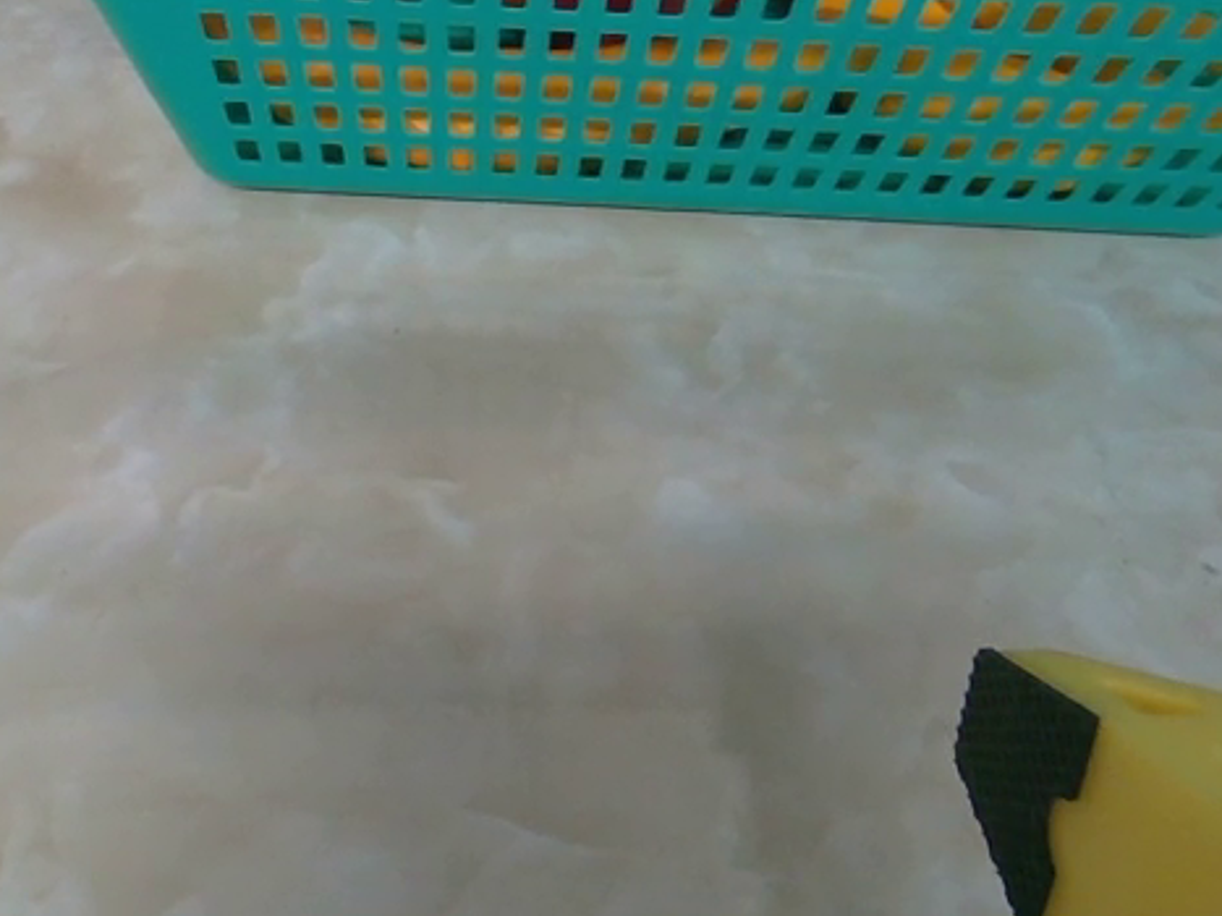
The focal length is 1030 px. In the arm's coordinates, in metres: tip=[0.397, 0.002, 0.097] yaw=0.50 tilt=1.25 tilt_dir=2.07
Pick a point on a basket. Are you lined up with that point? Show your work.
Basket: pixel (1082, 58)
Spot straight below the gripper: below the picture
Gap right in the picture ≈ 0.128 m
Gap up in the picture ≈ 0.149 m
Picture right, in the arm's axes = (cos(yaw), sin(yaw)) = (cos(0.50), sin(0.50)) = (0.878, 0.479)
Picture up, in the arm's axes = (-sin(yaw), cos(yaw)) = (-0.479, 0.878)
Move = gap right × picture right + gap up × picture up = 0.128 × (0.878, 0.479) + 0.149 × (-0.479, 0.878) = (0.041, 0.192) m
Target = tip + move = (0.397, 0.002) + (0.041, 0.192) = (0.438, 0.194) m
Distance to move = √(0.041² + 0.192²) = 0.196 m
Lined up (within 0.02 m)? 0.196 ≥ 0.02, so no
